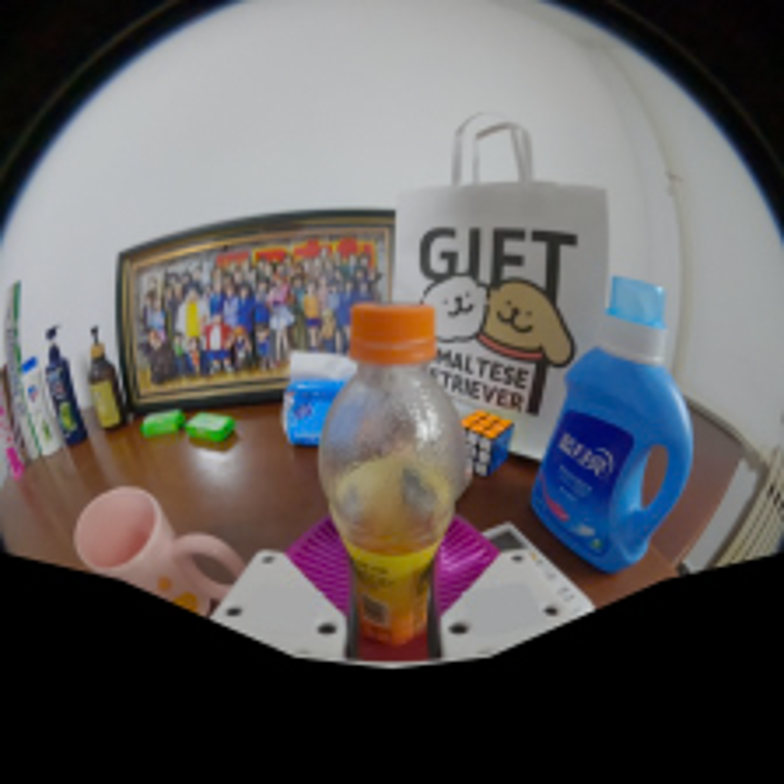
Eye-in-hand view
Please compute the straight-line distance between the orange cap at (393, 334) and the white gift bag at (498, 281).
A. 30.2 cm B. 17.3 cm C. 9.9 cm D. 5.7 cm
A. 30.2 cm
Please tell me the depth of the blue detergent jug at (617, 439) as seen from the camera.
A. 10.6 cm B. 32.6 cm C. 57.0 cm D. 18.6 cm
D. 18.6 cm
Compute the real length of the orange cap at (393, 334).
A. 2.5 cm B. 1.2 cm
A. 2.5 cm
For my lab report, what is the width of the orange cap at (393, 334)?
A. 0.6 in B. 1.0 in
A. 0.6 in
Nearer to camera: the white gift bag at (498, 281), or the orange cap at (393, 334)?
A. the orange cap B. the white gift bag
A. the orange cap
